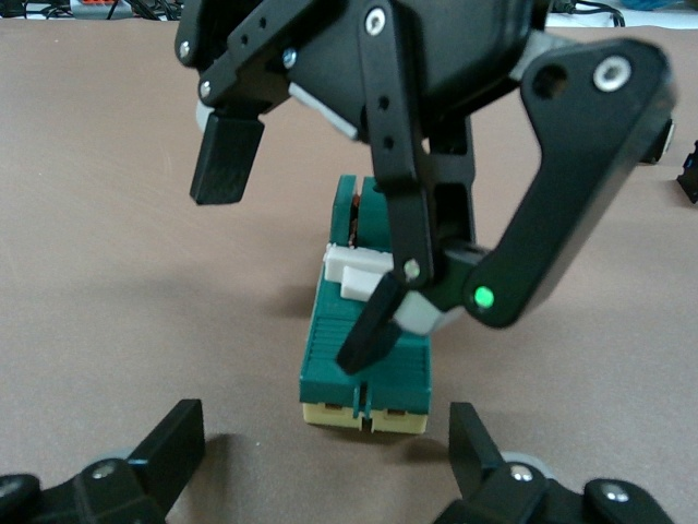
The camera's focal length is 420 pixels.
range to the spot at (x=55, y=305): 0.198 metres
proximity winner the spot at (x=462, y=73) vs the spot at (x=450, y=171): The spot at (x=462, y=73)
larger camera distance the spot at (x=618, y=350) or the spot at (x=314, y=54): The spot at (x=618, y=350)
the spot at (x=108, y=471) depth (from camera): 0.105 metres
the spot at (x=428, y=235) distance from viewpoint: 0.103 metres
